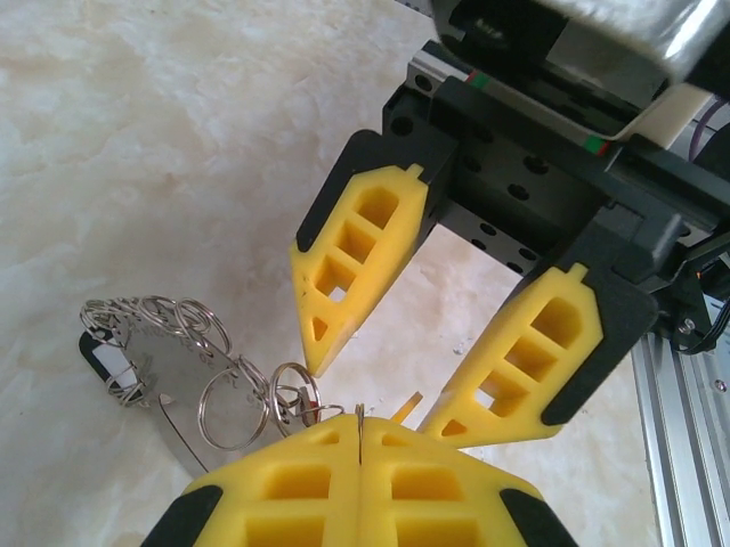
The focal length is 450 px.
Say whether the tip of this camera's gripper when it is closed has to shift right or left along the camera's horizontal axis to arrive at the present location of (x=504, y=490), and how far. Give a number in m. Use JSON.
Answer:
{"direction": "right", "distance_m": 0.020}

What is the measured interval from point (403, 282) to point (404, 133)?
180 mm

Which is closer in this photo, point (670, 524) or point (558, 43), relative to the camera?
point (558, 43)

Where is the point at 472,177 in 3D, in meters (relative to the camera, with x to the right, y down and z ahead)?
(0.036, -0.031, 0.140)

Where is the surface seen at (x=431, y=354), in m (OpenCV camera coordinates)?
(0.047, 0.049, 0.285)

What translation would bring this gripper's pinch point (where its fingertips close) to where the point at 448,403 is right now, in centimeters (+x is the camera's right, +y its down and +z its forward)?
(2.3, -0.1, 2.2)

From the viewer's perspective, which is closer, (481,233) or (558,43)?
(558,43)

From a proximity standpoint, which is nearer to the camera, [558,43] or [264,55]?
[558,43]

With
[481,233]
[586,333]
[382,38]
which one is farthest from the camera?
[382,38]

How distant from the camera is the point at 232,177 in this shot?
0.308m

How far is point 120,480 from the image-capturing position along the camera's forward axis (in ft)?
0.650

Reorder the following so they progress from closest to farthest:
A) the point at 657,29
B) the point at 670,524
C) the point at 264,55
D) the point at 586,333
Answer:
the point at 657,29, the point at 586,333, the point at 670,524, the point at 264,55

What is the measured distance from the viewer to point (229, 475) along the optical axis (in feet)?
0.223

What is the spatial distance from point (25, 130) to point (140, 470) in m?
0.221

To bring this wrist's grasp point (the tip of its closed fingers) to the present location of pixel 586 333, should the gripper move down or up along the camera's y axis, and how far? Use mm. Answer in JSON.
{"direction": "up", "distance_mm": 21}

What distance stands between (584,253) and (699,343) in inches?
13.64

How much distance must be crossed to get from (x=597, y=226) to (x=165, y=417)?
0.203m

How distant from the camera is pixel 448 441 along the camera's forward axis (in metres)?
0.117

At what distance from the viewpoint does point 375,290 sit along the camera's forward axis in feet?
0.410

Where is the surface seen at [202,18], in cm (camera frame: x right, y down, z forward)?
(-13.6, -22.8, 39.1)

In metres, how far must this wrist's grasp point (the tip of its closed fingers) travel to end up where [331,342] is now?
0.035

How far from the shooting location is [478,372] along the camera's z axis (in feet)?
0.372

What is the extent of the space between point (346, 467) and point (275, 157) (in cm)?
29.2

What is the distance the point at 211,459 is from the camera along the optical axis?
0.698ft

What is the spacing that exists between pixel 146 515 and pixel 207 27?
1.235 ft

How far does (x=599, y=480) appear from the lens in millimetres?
276

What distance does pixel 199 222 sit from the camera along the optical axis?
281mm
